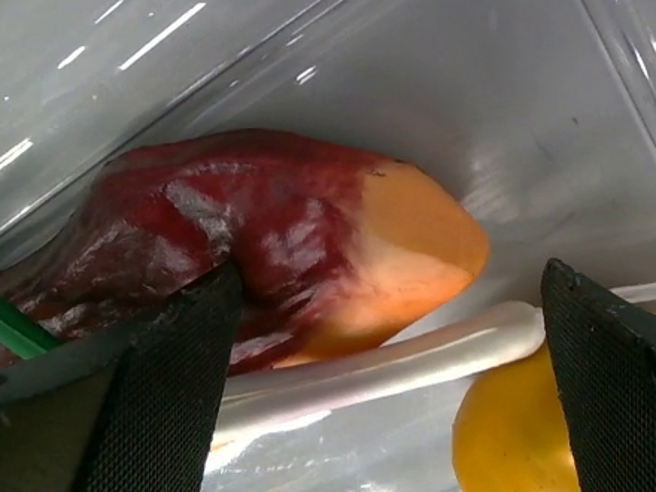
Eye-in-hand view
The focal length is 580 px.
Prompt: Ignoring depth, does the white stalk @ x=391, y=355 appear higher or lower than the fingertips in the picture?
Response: Lower

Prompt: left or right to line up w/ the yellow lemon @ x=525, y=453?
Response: Right

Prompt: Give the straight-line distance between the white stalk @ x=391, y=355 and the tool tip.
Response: 2.3 centimeters

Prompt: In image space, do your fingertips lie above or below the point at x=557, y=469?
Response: Above

